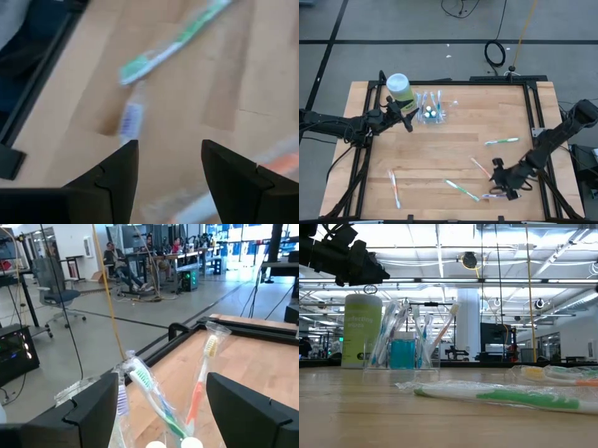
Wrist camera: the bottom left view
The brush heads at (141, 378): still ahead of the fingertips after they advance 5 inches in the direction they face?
No.
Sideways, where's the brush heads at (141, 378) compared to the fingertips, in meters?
0.011 to the left
